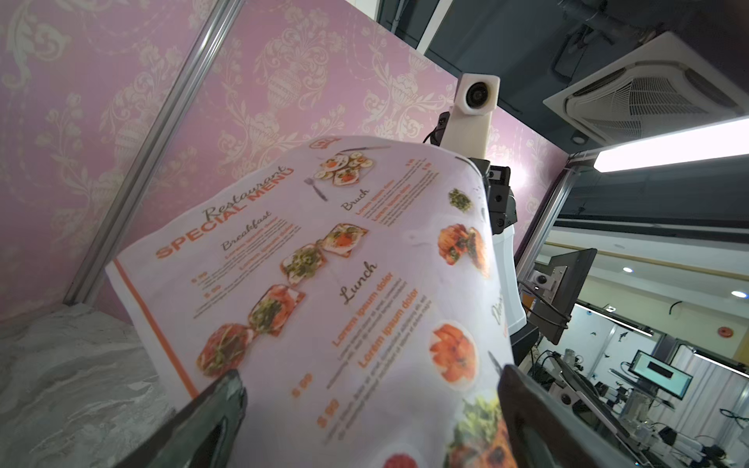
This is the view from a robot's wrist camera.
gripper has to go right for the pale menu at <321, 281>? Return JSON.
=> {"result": false}
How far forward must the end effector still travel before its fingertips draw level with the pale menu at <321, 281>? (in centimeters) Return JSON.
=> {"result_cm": 4.8}
